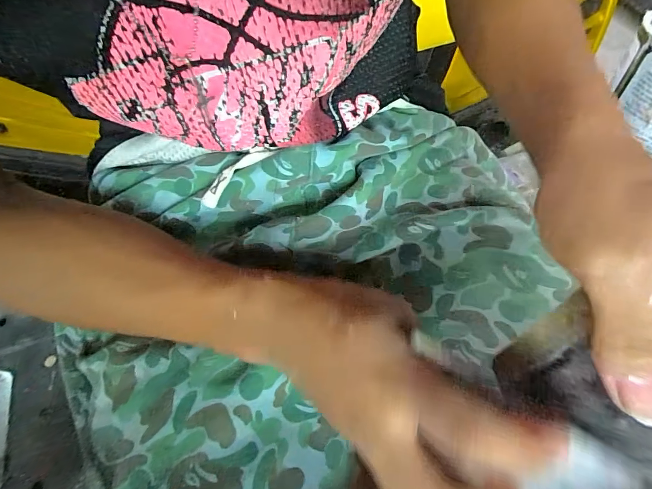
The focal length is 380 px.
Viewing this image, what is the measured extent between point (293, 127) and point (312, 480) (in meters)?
0.233

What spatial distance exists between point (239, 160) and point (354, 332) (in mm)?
153

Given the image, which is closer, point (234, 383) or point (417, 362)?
point (417, 362)

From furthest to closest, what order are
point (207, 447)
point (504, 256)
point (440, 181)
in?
point (440, 181), point (504, 256), point (207, 447)

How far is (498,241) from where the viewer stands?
0.293 metres

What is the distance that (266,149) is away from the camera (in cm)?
27.6

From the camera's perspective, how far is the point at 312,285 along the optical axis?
219 mm

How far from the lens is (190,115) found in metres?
0.220

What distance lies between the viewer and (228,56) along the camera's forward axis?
0.652 ft

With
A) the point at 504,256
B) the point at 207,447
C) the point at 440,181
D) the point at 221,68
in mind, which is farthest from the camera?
the point at 440,181

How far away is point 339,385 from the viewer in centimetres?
19.7

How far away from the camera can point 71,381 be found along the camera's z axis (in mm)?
326

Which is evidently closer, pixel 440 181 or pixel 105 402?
pixel 105 402

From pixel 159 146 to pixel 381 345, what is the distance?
221 millimetres

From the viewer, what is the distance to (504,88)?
244 mm

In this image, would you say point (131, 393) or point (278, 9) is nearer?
point (278, 9)

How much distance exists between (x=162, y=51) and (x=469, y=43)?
0.221m

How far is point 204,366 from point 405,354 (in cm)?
13.8

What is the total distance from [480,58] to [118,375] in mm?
332

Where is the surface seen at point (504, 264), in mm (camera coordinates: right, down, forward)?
(136, 15, 289)

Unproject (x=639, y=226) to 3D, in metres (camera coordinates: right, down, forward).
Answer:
(0.121, -0.007, 0.145)

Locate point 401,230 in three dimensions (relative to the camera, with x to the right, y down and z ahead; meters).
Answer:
(0.059, -0.012, 0.291)

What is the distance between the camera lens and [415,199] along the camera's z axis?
0.316 m
